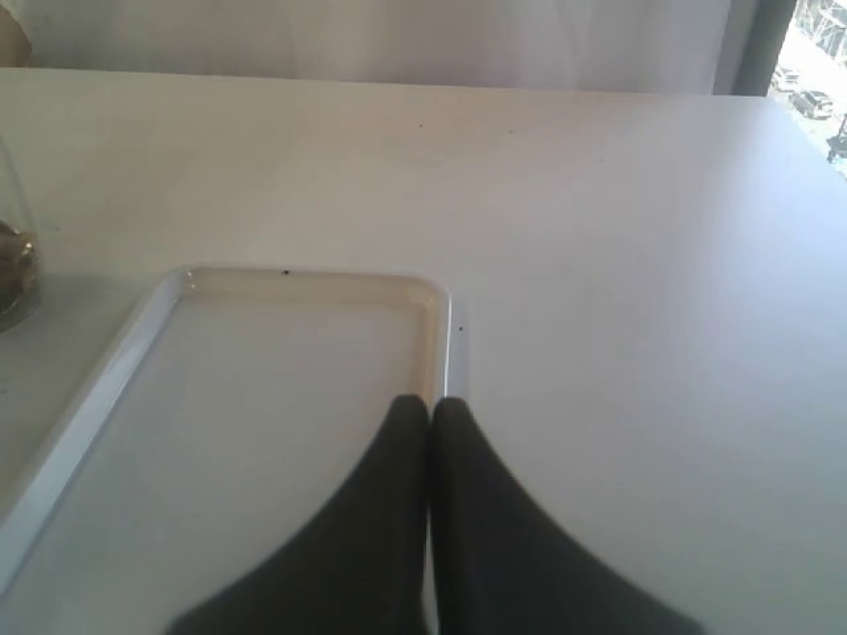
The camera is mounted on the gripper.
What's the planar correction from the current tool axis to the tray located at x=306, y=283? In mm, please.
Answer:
left 71 millimeters; down 67 millimeters
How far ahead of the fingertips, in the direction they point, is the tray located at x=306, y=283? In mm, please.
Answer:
around 288 millimeters
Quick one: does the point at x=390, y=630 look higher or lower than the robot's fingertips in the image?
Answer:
lower
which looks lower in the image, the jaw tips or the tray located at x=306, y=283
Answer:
the jaw tips
